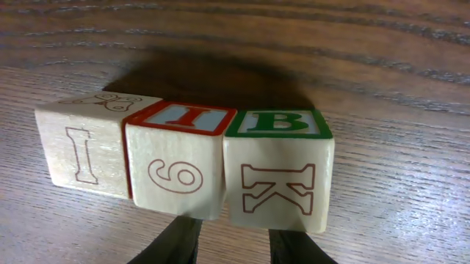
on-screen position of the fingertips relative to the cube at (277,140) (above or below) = below
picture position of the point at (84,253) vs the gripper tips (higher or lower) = lower
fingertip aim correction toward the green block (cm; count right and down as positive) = 1.6, -4.2
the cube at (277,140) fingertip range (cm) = 4.7
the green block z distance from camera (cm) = 7.4
